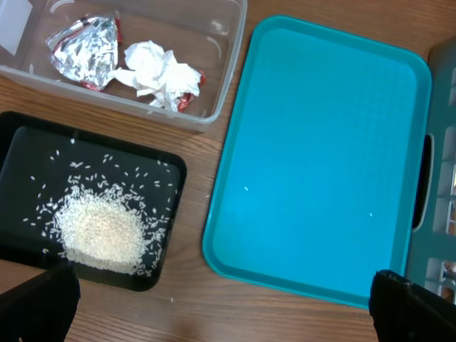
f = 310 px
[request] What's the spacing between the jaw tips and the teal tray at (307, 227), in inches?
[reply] 15.5
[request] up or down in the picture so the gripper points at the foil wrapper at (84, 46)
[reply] up
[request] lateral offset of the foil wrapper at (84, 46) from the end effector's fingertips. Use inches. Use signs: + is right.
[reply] -7.9
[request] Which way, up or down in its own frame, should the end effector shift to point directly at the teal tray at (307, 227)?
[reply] down
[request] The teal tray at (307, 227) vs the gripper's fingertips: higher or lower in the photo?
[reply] higher
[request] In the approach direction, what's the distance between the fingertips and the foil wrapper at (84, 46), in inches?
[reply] 15.6
